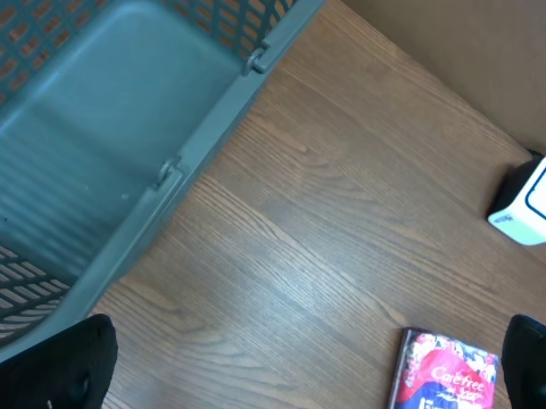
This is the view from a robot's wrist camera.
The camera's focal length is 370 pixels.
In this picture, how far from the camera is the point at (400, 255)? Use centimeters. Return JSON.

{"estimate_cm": 54.3}

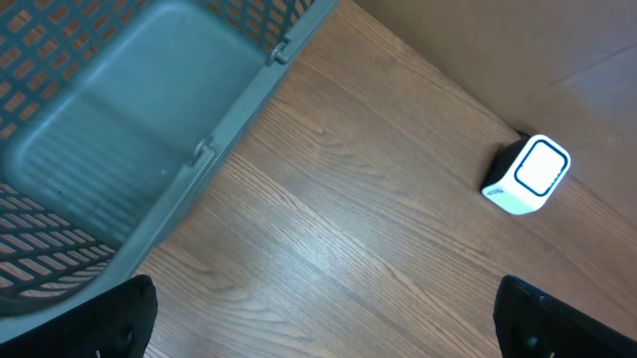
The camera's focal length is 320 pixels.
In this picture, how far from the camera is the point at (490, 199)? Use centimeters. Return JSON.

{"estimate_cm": 60.7}

